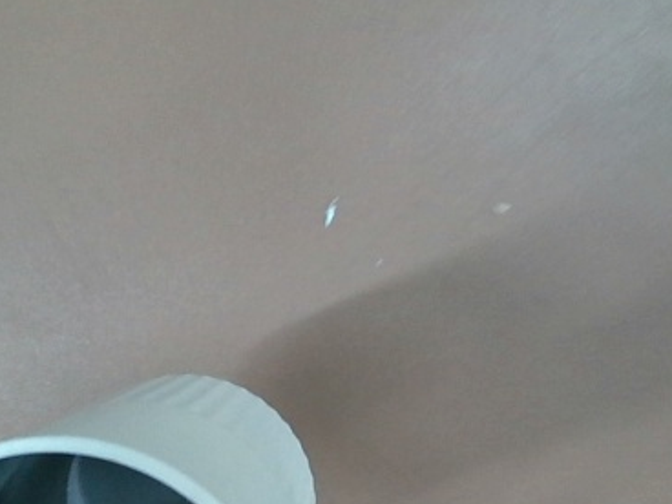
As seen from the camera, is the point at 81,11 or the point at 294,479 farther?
the point at 81,11

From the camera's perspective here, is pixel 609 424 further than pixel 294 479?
Yes

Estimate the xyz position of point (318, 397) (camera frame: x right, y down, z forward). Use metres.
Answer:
(-0.006, 0.055, 0.263)

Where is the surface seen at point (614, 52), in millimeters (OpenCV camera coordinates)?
(97, -70, 251)

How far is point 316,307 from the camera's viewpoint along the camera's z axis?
0.858 ft

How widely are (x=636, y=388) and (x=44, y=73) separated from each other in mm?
246

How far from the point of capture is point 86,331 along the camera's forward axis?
0.268m

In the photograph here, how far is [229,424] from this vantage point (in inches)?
6.80

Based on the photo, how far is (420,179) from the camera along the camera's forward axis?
25.7 cm

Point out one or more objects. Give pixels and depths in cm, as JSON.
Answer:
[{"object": "cup", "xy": [103, 488], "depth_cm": 19.3}]

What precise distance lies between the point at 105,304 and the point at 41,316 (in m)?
0.026

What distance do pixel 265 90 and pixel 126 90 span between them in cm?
5.1

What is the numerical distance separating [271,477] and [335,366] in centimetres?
10.9

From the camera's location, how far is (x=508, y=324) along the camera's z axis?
0.257m

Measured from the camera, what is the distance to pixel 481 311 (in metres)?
0.257

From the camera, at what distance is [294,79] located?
0.851 feet

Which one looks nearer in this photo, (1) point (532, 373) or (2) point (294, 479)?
(2) point (294, 479)

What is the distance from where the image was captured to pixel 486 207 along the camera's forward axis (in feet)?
0.840
